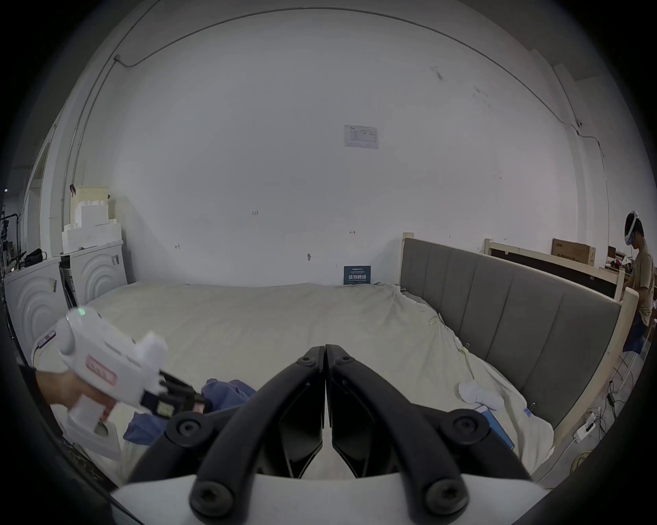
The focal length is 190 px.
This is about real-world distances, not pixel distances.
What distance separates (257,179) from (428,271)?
1106mm

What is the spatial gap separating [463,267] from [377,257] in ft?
2.28

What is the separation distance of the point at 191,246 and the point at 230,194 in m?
0.47

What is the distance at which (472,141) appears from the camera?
3.618 feet

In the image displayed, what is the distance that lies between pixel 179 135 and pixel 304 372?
1750mm

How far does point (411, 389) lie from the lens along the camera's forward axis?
0.39 m

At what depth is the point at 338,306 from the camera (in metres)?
0.88

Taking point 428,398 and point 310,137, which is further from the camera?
point 310,137

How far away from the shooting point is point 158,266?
1156 mm

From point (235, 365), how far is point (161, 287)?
1.03m

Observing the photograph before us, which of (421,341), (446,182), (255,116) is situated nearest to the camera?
(421,341)

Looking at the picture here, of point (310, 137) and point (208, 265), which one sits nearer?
point (310, 137)

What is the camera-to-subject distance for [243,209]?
3.722 feet

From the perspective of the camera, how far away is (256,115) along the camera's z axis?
100.1 cm

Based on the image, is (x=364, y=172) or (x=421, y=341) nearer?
(x=421, y=341)

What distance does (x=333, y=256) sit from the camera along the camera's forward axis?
123.4 cm

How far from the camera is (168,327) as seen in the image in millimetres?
587

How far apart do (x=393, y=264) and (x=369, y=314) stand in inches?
23.40

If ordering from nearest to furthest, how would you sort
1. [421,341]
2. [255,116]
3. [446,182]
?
[421,341] < [255,116] < [446,182]

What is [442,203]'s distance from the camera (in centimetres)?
120.7

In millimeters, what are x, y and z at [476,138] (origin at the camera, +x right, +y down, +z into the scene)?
(1239, -1045, 1095)

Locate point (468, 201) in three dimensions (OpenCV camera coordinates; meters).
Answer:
(1.089, -0.478, 1.212)

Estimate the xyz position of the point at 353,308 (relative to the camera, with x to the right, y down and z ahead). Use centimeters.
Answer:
(11.1, 20.4, 85.2)
